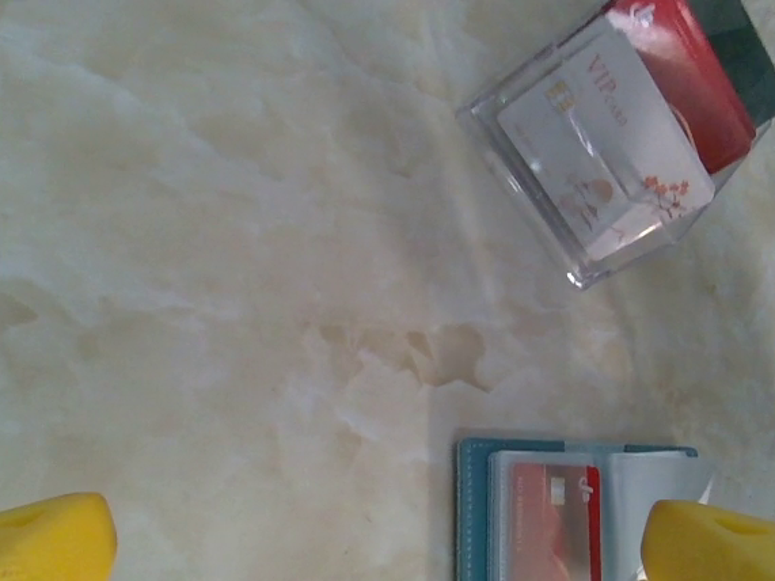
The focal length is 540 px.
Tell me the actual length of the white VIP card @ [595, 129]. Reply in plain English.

At its longest, the white VIP card @ [595, 129] measures roughly 85 millimeters.

